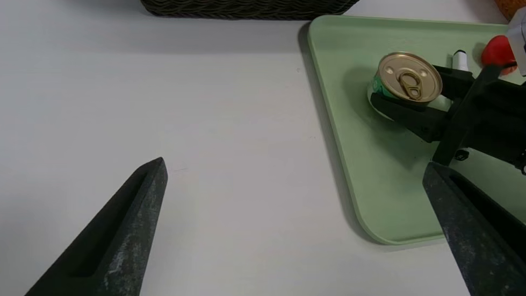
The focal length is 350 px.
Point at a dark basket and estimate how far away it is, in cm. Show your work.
Pixel: (264, 2)
Edges: (142, 2), (354, 2)
Size in the image = 354 − 142 = 212 px
Real size ≈ 22.4 cm
Depth = focal length × real size ÷ size in the image = 350 × 22.4 ÷ 212 = 37.0 cm
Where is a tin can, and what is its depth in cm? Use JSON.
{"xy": [407, 80], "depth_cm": 34.2}
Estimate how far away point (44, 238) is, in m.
0.252
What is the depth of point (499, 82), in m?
0.293
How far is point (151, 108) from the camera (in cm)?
31.4
